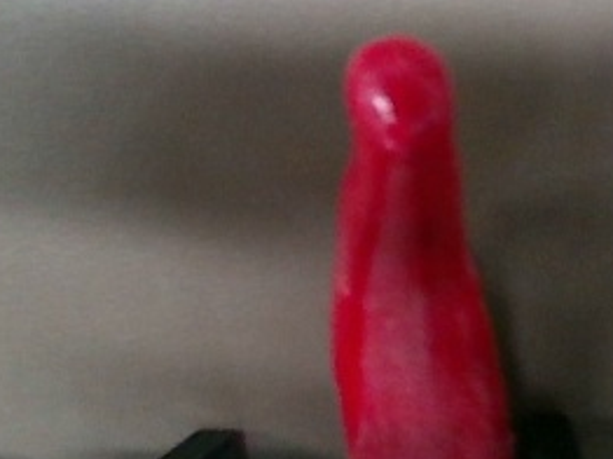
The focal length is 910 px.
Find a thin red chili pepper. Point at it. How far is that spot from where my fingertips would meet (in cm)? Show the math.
Where the fingertips would meet: pixel (373, 458), depth ≈ 16.4 cm
Thin red chili pepper: pixel (415, 350), depth ≈ 12.6 cm
Ahead = object depth − fingertip depth = 12.6 − 16.4 = -3.8 cm
Right of the fingertips ≈ 0.8 cm
Down from the fingertips ≈ -3.0 cm
Total distance = √(ahead² + right² + down²) = √((-3.8)² + 0.8² + (-3.0)²) = 4.9 cm
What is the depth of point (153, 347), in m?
0.136
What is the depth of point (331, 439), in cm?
14.4
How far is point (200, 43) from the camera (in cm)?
12.8
